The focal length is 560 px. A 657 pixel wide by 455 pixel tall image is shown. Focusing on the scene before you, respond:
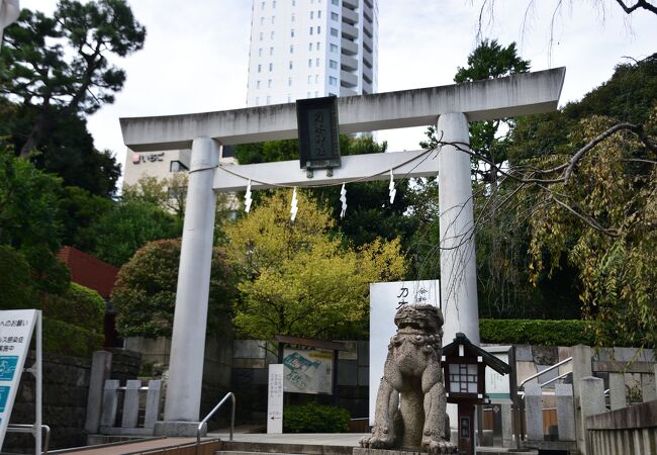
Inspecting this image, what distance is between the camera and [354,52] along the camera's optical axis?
62781mm

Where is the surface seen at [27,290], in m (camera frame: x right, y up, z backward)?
(-5.48, -1.15, -10.27)

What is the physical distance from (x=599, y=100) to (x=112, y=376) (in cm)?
1630

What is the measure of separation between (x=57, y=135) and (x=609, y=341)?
25.6 m

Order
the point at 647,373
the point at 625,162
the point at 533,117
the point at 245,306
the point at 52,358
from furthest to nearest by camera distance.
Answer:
the point at 533,117
the point at 245,306
the point at 52,358
the point at 647,373
the point at 625,162

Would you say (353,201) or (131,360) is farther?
(353,201)

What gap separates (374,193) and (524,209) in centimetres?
1830

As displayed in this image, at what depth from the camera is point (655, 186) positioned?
4.64m

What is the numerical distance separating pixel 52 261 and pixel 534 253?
8.71 m

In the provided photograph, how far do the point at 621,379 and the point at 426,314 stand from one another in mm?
2879

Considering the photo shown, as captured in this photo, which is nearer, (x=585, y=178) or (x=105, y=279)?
(x=585, y=178)

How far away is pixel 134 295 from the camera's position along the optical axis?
616 inches

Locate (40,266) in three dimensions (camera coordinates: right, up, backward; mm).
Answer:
(-5227, -707, -10250)

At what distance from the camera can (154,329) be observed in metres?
15.3

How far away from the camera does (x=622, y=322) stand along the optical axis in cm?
541

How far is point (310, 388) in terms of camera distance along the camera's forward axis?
44.2 feet

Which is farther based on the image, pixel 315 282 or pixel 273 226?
pixel 273 226

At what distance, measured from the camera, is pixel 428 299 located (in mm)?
10758

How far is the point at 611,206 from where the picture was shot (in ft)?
17.4

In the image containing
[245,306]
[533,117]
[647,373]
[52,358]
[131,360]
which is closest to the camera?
[647,373]

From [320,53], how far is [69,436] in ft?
180

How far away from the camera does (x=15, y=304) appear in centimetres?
1002

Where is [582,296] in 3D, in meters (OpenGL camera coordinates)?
(2.44, -0.66, -5.41)
